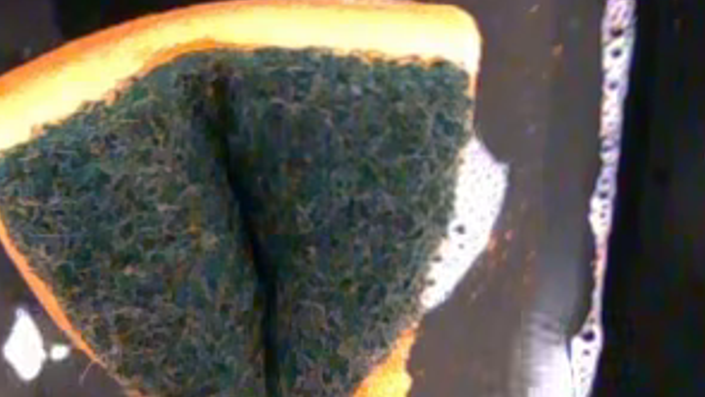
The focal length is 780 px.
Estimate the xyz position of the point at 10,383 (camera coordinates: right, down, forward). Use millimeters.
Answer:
(-67, 37, 149)

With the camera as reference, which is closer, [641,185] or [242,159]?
[242,159]

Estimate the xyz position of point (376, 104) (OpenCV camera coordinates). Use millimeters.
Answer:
(2, -10, 79)

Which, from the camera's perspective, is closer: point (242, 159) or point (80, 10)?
point (242, 159)

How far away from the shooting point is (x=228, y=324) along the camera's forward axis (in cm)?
7.9

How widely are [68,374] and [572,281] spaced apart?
10.8 centimetres

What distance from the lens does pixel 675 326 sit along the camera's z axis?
0.525 ft

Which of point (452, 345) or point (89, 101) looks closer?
point (89, 101)

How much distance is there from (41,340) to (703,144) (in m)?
0.131

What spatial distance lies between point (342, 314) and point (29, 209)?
34 millimetres

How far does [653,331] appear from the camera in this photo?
0.165m

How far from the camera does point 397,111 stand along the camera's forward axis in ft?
0.260

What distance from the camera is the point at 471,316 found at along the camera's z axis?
0.173 m

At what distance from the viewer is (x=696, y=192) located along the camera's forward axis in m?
0.153

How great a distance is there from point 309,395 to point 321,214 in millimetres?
19

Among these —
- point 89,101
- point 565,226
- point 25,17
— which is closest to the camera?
point 89,101

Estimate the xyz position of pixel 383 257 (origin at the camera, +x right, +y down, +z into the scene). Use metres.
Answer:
(0.003, 0.006, 0.083)

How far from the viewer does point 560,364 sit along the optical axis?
18.1 centimetres

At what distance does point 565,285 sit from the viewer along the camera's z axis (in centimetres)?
17.6

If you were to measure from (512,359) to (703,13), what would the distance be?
81mm

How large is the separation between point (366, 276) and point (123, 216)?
26mm

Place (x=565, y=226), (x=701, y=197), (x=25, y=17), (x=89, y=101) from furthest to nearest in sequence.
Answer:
1. (x=565, y=226)
2. (x=701, y=197)
3. (x=25, y=17)
4. (x=89, y=101)

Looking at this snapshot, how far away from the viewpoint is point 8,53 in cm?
13.3
